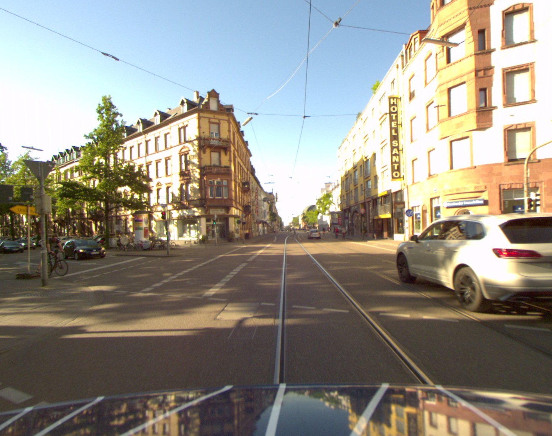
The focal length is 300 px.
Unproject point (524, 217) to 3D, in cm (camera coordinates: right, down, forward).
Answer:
(1519, -1, 1819)

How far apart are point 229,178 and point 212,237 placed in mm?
7853

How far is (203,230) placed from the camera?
3720cm

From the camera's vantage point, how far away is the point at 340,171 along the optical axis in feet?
203

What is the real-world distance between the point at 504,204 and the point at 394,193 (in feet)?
42.5

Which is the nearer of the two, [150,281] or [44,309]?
[44,309]

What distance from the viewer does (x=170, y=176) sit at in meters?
41.4

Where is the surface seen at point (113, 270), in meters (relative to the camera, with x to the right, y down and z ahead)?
(-7.97, 2.59, 15.00)

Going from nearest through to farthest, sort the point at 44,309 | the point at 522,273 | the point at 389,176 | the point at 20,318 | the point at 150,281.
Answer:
the point at 522,273 → the point at 20,318 → the point at 44,309 → the point at 150,281 → the point at 389,176

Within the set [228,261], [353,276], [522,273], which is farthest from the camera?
[228,261]

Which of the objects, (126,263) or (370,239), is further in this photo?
(370,239)

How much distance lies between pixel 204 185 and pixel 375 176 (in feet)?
68.5

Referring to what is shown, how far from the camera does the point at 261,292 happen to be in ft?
26.4

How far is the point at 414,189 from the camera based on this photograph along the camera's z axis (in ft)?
85.2

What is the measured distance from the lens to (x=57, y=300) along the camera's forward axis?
27.1 ft

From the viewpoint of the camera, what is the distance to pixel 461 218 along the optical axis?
808 inches

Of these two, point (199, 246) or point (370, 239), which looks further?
point (370, 239)

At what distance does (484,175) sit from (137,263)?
21.8 meters

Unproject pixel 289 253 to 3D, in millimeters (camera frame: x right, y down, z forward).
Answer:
(863, 2369, 19717)

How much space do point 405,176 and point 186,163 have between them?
1025 inches

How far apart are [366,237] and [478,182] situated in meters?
22.4

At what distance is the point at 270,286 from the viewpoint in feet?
29.2

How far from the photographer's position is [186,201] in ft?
128
